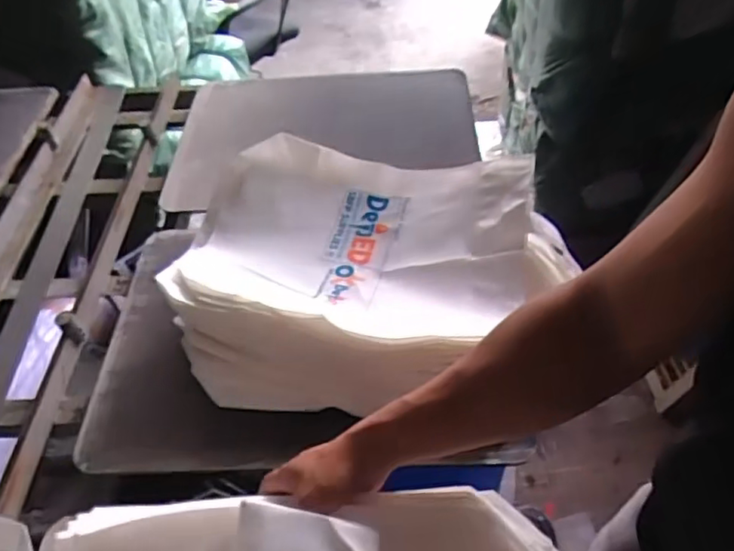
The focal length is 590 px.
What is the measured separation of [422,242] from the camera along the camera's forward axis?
78.1 cm

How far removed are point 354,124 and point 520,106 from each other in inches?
41.36

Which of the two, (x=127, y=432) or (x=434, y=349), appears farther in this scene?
(x=127, y=432)

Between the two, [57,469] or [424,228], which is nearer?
[424,228]

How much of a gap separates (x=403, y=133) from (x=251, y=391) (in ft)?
2.576

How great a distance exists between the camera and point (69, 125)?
3.799ft

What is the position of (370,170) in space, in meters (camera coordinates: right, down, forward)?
(0.005, -0.150, 0.849)

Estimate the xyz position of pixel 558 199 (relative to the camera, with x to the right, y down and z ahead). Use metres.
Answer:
(0.593, -0.235, 1.831)

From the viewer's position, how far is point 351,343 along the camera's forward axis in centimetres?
66.3

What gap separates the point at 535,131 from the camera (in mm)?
1821

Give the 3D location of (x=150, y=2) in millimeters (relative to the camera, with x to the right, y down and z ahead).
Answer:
(-604, -761, 1653)

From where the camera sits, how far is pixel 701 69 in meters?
1.570

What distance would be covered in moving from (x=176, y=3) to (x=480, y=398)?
6.013ft

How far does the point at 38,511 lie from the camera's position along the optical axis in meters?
1.264

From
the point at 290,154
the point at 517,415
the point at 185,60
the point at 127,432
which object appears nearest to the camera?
the point at 517,415

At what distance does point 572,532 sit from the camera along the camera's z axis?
4.627ft

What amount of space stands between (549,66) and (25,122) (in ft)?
4.164

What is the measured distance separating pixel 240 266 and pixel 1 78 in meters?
1.145

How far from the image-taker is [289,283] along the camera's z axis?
0.746m

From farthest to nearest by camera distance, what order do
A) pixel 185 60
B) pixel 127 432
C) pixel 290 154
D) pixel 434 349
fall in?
pixel 185 60 > pixel 290 154 > pixel 127 432 > pixel 434 349

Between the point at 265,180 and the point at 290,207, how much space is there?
0.172 feet

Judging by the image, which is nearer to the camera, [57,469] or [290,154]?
[290,154]

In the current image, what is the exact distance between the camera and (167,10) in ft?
5.801
